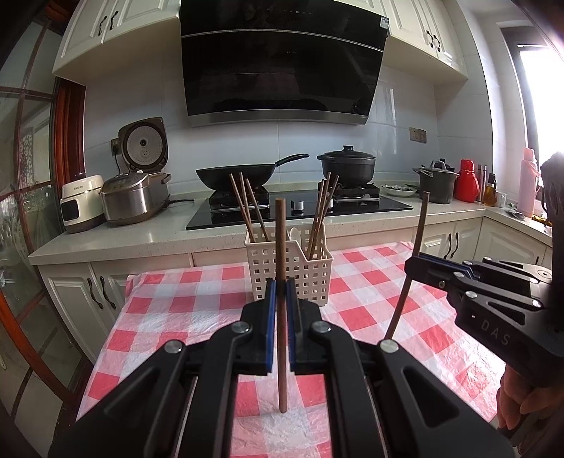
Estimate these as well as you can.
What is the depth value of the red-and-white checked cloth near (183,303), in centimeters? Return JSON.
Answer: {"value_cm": 42.2}
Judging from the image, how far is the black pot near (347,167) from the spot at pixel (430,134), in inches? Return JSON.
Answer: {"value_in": 41.3}
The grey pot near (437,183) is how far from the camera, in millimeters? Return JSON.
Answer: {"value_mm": 793}
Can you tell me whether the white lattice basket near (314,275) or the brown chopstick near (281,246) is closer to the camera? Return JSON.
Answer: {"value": "brown chopstick"}
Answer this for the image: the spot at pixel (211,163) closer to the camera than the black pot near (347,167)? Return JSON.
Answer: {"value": false}
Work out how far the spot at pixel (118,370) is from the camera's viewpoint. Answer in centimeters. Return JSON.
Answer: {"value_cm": 22.8}
